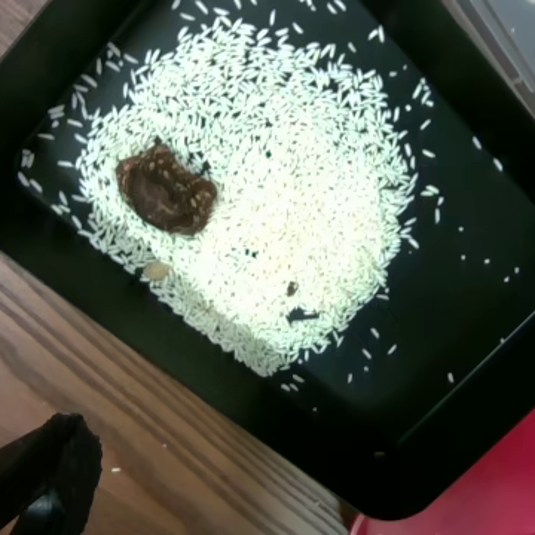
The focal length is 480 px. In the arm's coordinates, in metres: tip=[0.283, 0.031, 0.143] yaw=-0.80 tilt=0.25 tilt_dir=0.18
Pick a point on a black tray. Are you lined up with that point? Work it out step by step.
Black tray: at (498, 324)
Spot straight below the gripper: (286, 262)
Offset right in the picture ≈ 0.118 m
Offset up in the picture ≈ -0.039 m
Picture right, in the arm's axes = (cos(yaw), sin(yaw)) = (cos(-0.80), sin(-0.80)) = (0.697, -0.717)
Picture up, in the arm's axes = (-sin(yaw), cos(yaw)) = (0.717, 0.697)
Move = offset right × picture right + offset up × picture up = 0.118 × (0.697, -0.717) + (-0.039) × (0.717, 0.697) = (0.054, -0.112) m
New position = tip + move = (0.283, 0.031) + (0.054, -0.112) = (0.337, -0.081) m
Distance to move = √(0.054² + (-0.112)²) = 0.124 m
Lined up (within 0.02 m)? 0.124 ≥ 0.02, so no
